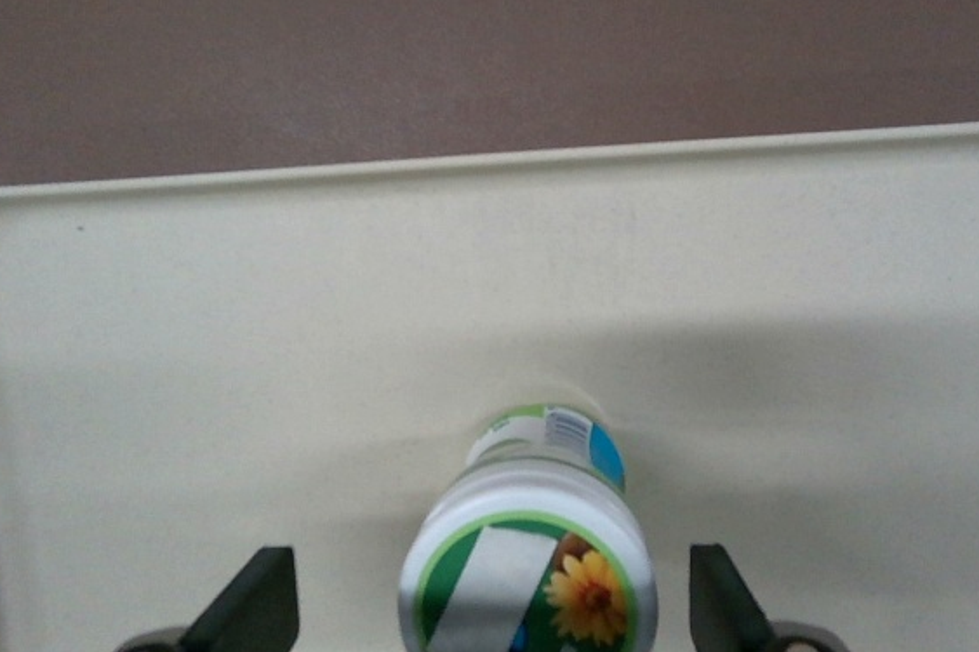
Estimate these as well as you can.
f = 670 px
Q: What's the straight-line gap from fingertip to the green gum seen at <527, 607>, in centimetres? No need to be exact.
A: It measures 2 cm.
